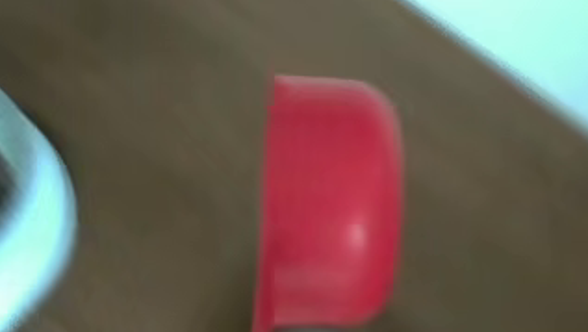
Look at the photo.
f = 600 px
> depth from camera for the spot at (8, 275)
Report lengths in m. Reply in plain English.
Estimated at 0.325 meters.
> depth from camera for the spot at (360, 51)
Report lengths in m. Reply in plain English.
Estimated at 0.506 meters.
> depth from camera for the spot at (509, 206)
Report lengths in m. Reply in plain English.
Estimated at 0.486 meters.
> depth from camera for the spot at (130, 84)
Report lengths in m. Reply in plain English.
Estimated at 0.435 meters.
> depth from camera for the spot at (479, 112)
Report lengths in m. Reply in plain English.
Estimated at 0.516 meters.
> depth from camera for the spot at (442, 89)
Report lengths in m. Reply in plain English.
Estimated at 0.514 meters.
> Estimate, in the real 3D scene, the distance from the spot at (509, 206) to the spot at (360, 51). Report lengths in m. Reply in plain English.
Estimated: 0.174 meters.
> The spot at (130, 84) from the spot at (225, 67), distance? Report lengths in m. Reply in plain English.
Around 0.073 meters, point to point.
